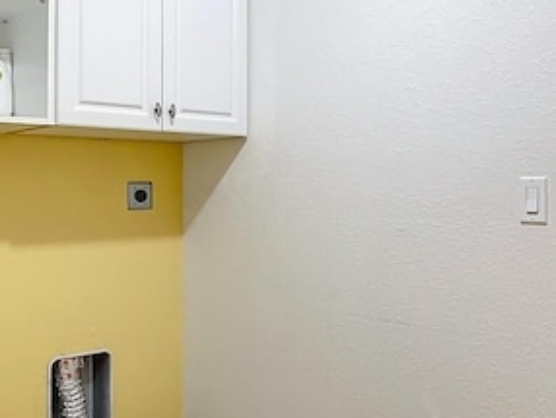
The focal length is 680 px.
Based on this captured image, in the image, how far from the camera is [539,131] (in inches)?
73.3

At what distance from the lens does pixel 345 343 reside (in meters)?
2.38

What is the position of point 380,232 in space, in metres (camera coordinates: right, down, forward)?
(0.33, 0.08, 2.25)

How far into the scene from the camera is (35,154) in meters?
2.63

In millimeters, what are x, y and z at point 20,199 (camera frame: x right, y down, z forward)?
(-1010, -38, 2597)

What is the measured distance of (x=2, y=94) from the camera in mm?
2256

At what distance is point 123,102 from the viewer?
7.87ft

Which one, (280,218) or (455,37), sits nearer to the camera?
(455,37)

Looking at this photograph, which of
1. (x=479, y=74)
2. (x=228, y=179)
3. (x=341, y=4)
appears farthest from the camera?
(x=228, y=179)

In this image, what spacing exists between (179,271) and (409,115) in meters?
1.40

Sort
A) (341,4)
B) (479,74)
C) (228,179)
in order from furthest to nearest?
(228,179), (341,4), (479,74)

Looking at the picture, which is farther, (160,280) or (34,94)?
(160,280)

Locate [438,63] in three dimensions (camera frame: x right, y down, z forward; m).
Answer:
(0.48, -0.44, 2.08)

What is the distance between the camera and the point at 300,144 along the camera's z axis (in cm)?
252

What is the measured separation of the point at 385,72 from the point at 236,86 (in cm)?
71

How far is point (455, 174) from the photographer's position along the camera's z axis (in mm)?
2043

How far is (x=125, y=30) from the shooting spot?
94.7 inches

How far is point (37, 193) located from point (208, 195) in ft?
2.37

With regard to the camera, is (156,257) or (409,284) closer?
(409,284)

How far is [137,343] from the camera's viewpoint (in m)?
2.95

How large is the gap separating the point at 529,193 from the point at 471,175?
182mm

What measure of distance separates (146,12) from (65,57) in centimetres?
38

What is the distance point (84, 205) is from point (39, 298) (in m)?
0.42
